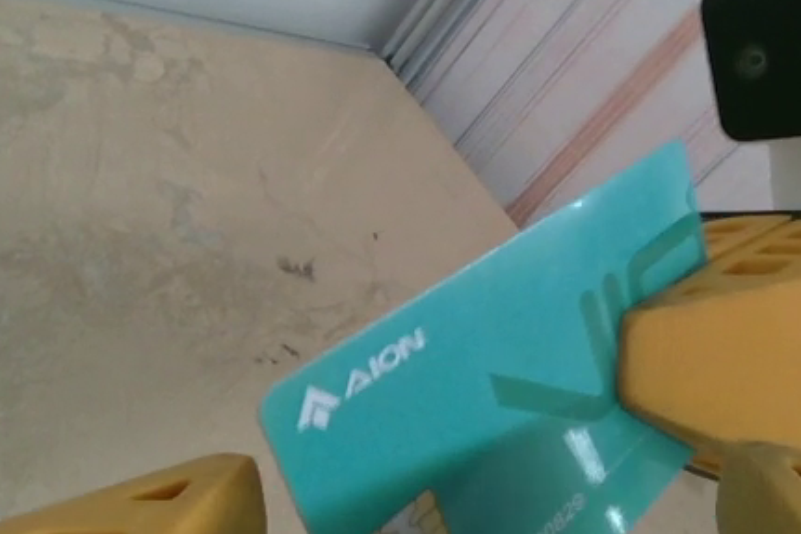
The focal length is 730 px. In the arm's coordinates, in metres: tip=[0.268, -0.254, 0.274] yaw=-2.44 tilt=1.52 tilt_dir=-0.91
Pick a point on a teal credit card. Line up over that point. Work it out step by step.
Teal credit card: pixel (485, 413)
Where the gripper would land: (482, 478)
Error right in the picture ≈ -0.003 m
Error up in the picture ≈ 0.006 m
Picture right, in the arm's axes = (cos(yaw), sin(yaw)) = (cos(-2.44), sin(-2.44)) = (-0.764, -0.645)
Picture up, in the arm's axes = (-sin(yaw), cos(yaw)) = (0.645, -0.764)
Move = error right × picture right + error up × picture up = -0.003 × (-0.764, -0.645) + 0.006 × (0.645, -0.764) = (0.006, -0.003) m
Target = tip + move = (0.268, -0.254) + (0.006, -0.003) = (0.274, -0.257) m
Distance to move = √(0.006² + (-0.003)²) = 0.007 m
Lined up before moving (within 0.02 m)? 0.007 < 0.02, so yes
